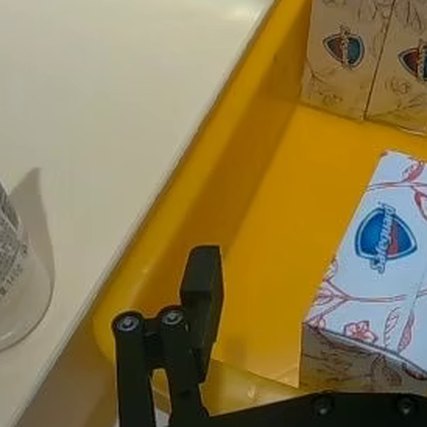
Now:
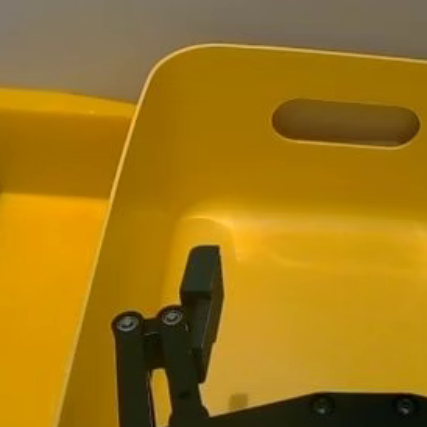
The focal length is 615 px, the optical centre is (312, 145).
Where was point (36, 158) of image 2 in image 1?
out of view
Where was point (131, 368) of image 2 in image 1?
on the gripper
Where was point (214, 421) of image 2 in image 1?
on the gripper
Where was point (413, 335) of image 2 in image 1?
out of view
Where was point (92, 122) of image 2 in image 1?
out of view
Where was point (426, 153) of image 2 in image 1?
out of view
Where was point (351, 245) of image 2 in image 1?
out of view
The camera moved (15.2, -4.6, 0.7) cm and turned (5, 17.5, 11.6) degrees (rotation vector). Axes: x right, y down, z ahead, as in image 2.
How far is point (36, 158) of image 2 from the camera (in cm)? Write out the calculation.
Same point in image 1: out of view, so can't triangulate
Depth ≈ 34.1 cm
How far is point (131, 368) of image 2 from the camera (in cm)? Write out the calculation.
Same point in image 1: it moves with the camera, so can't triangulate
Depth ≈ 13.5 cm
